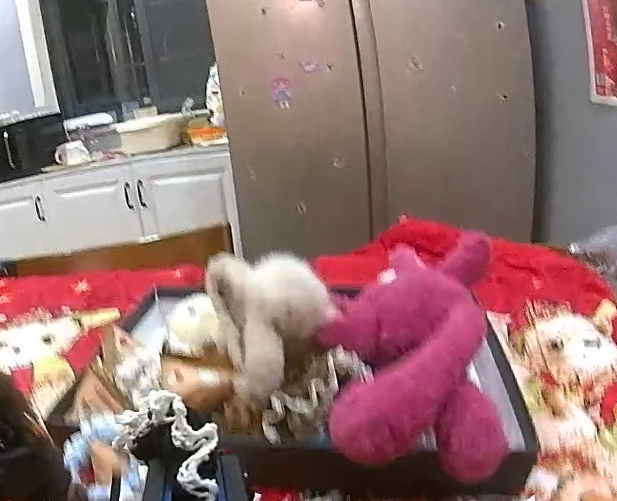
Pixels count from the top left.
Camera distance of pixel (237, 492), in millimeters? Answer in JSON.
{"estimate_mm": 88}
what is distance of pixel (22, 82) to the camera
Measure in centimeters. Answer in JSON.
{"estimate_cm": 199.9}
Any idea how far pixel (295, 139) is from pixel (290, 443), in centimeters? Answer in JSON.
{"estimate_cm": 114.6}
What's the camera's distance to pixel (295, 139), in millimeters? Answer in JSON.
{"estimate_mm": 1306}
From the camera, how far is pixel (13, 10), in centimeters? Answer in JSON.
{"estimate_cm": 186.2}
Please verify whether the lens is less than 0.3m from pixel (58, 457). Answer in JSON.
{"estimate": true}
